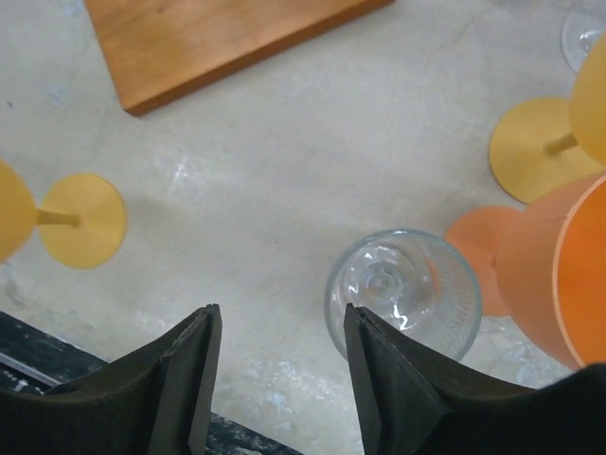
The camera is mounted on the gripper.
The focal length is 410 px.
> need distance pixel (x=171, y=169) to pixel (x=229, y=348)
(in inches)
5.6 inches.
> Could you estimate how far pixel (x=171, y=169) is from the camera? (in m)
0.310 meters.
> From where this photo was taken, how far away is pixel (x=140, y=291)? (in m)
0.309 meters.
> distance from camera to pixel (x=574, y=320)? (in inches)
7.4 inches.
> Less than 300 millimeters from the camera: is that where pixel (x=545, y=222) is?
Yep.
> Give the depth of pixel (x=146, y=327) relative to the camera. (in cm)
30.7 centimeters.
